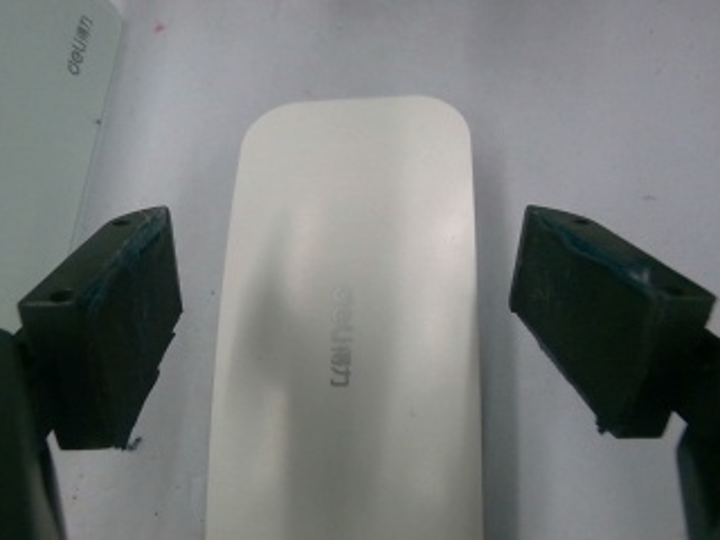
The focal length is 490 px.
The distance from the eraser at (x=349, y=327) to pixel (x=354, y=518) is 0.040 m.
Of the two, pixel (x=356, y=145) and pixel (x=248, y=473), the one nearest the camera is pixel (x=248, y=473).
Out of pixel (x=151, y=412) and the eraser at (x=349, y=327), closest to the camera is the eraser at (x=349, y=327).
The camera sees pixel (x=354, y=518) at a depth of 0.103 m.
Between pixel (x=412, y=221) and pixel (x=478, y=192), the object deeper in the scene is pixel (x=478, y=192).
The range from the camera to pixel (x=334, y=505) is 0.103 m.
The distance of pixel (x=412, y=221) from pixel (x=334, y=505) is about 0.066 m.
